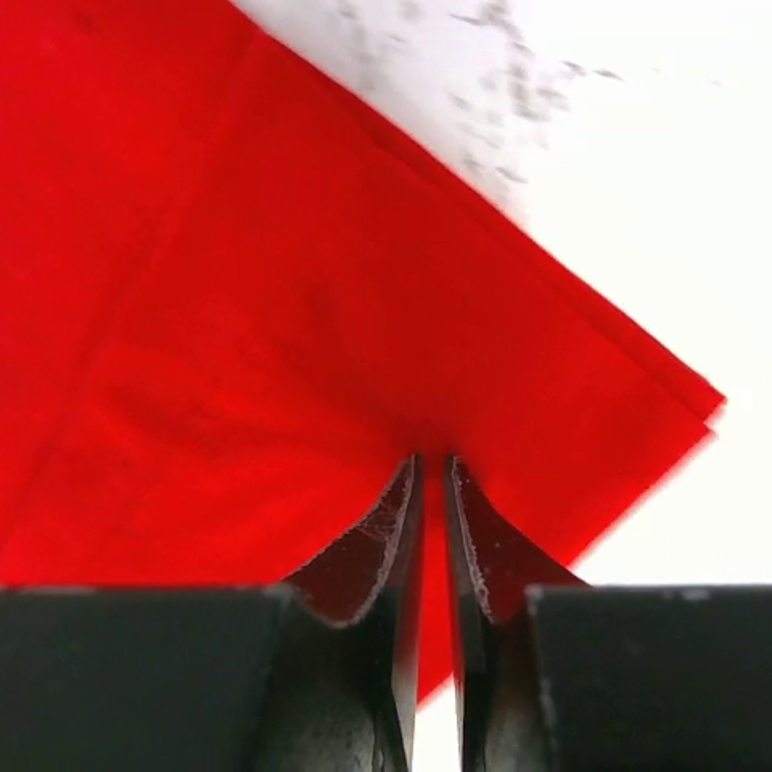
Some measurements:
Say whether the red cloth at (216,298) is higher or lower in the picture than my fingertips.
Higher.

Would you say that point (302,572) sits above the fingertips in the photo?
No.

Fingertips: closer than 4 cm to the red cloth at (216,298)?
No.

